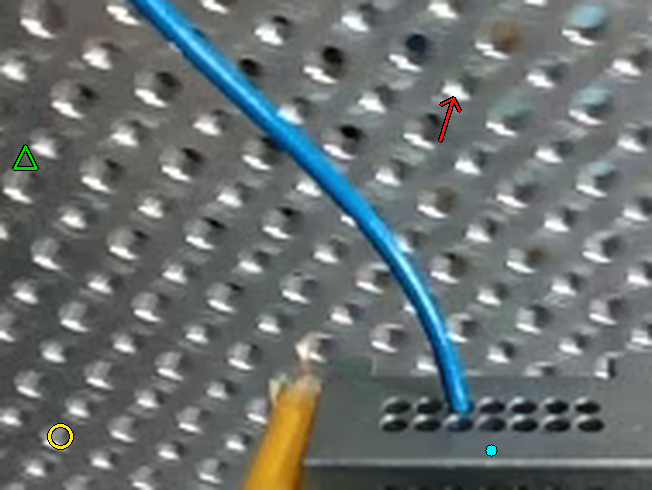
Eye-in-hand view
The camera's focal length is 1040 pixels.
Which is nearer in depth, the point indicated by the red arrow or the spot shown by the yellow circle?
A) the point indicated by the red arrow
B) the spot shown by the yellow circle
A
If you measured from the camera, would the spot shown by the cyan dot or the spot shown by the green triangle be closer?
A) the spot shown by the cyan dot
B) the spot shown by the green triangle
A
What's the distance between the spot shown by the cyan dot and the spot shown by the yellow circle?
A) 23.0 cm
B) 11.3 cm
A
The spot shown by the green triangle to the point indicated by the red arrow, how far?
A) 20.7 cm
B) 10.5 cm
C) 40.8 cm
B
